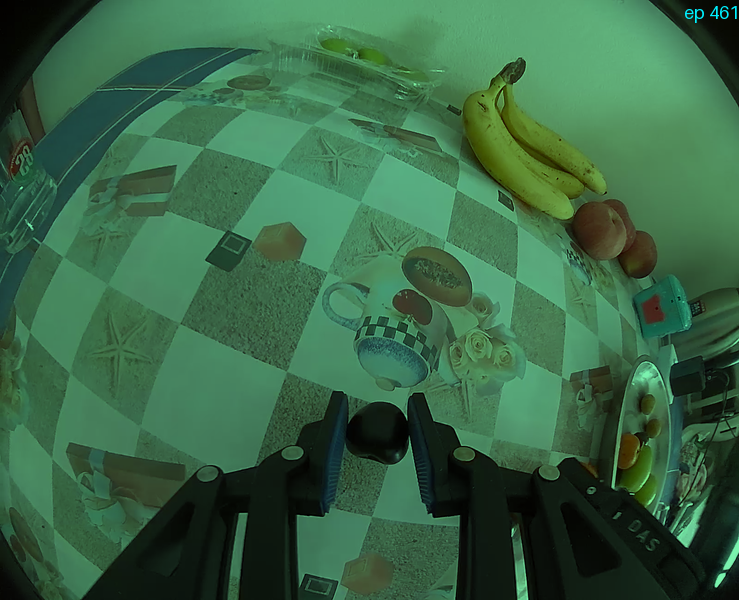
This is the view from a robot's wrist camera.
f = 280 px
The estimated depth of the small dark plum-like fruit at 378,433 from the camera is 11cm.
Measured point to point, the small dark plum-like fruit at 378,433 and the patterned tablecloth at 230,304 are 10cm apart.
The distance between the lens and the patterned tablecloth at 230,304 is 14cm.
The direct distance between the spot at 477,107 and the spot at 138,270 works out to 32cm.
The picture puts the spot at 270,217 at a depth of 16cm.
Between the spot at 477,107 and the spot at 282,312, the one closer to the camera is the spot at 282,312.
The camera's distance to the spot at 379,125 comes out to 22cm.
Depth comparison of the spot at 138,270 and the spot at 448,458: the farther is the spot at 138,270.
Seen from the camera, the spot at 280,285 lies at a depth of 15cm.
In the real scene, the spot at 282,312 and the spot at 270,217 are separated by 6cm, point to point.
